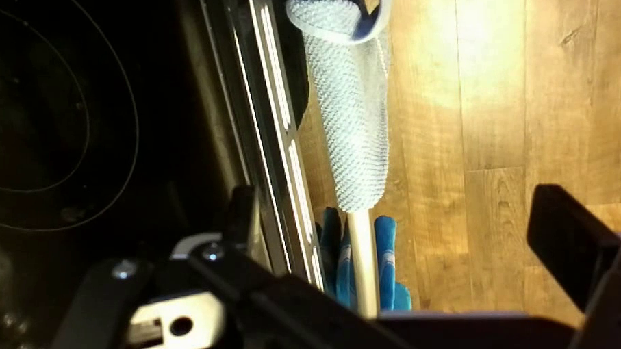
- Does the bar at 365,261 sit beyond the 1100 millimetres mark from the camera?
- No
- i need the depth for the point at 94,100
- 37.7 centimetres
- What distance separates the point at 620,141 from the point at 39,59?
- 133.5 centimetres
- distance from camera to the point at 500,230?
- 143.6 centimetres
